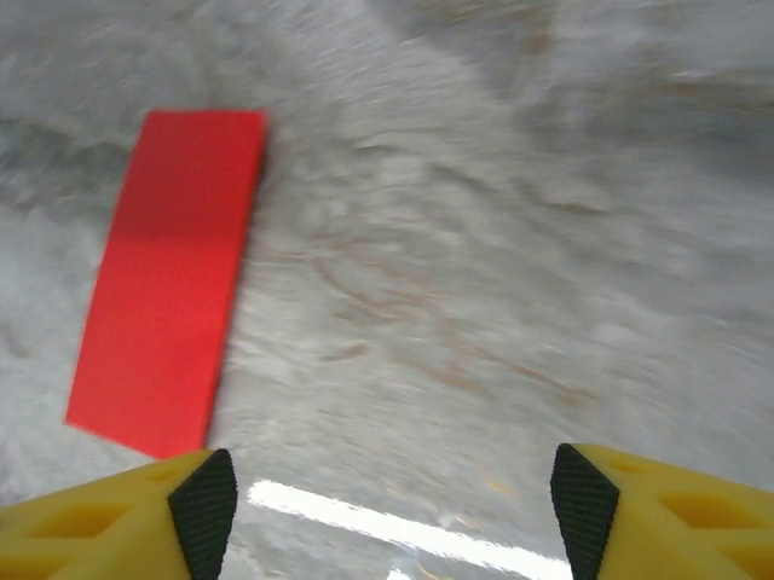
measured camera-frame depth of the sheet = 26.2 cm
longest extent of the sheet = 19.1 cm
